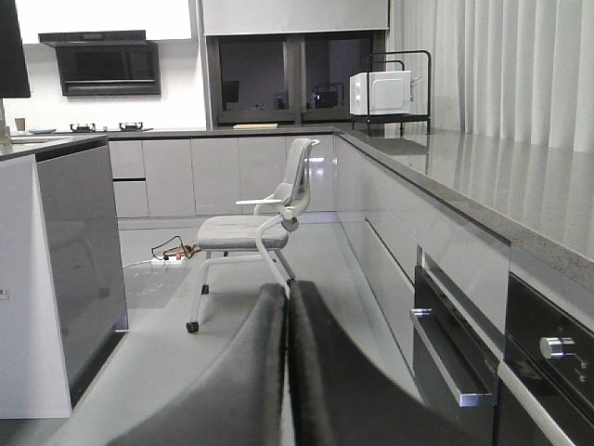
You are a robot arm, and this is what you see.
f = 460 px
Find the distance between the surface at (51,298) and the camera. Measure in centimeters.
143.9
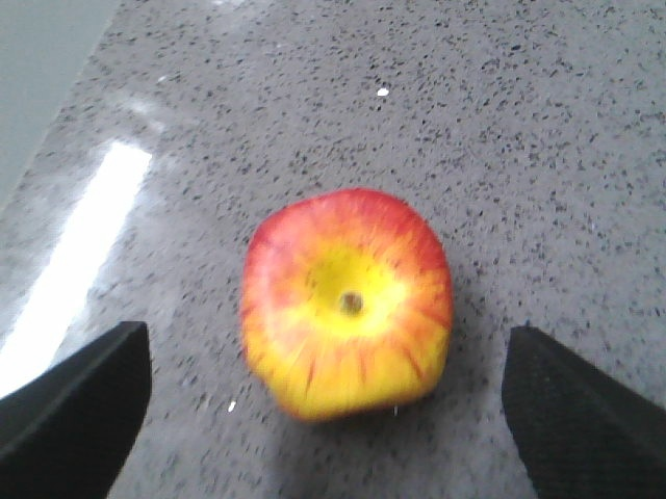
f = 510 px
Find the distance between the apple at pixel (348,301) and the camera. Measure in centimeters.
14.6
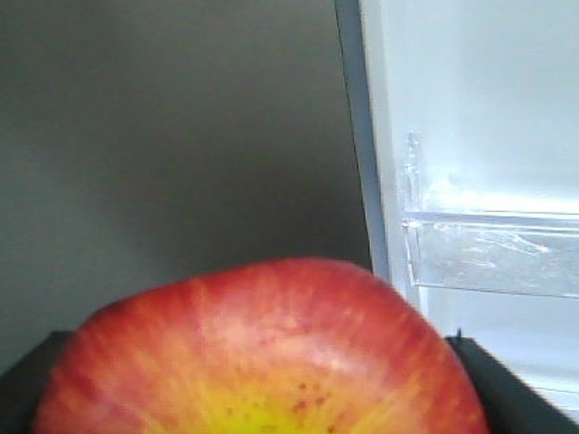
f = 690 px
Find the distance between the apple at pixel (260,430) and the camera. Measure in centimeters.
8.5
